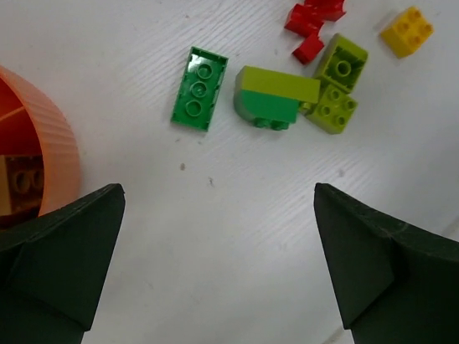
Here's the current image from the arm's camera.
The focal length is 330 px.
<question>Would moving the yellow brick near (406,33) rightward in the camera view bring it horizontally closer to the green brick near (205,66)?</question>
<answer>no</answer>
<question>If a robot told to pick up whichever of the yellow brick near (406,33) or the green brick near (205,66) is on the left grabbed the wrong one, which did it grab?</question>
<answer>the yellow brick</answer>
